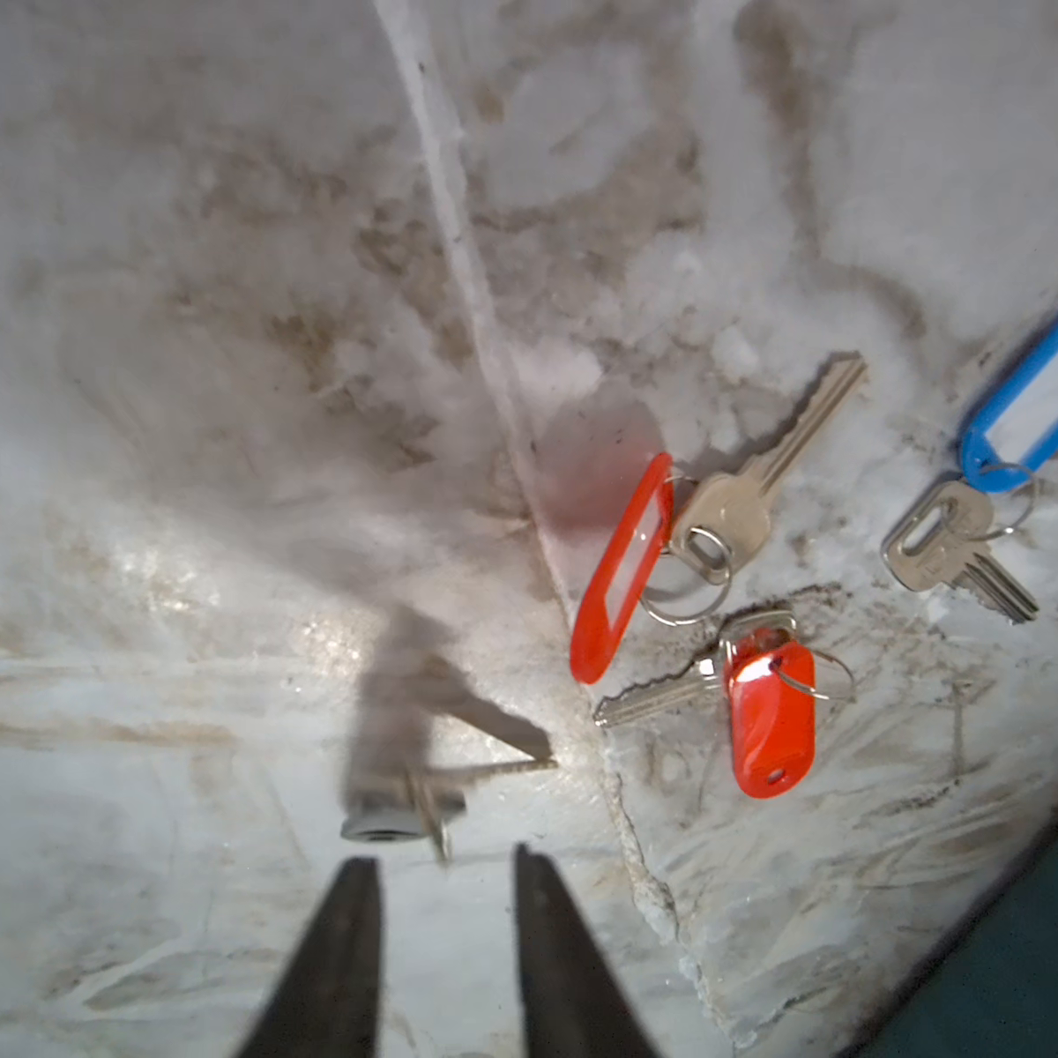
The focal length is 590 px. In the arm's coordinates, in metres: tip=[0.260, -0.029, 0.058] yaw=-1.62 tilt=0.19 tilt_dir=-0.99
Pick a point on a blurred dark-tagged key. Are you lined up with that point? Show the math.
Blurred dark-tagged key: pixel (403, 796)
Going straight down, the gripper lands at: (422, 703)
Offset right in the picture ~ -0.005 m
Offset up in the picture ~ -0.025 m
Picture right, in the arm's axes = (cos(yaw), sin(yaw)) = (cos(-1.62), sin(-1.62)) = (-0.049, -0.999)
Picture up, in the arm's axes = (-sin(yaw), cos(yaw)) = (0.999, -0.049)
Move = offset right * picture right + offset up * picture up = -0.005 * (-0.049, -0.999) + (-0.025) * (0.999, -0.049) = (-0.025, 0.006) m
Goal = tip + move = (0.260, -0.029) + (-0.025, 0.006) = (0.235, -0.023) m
Length of the move = sqrt((-0.025)**2 + 0.006**2) = 0.026 m
Lined up (within 0.02 m)? 0.026 >= 0.02, so no
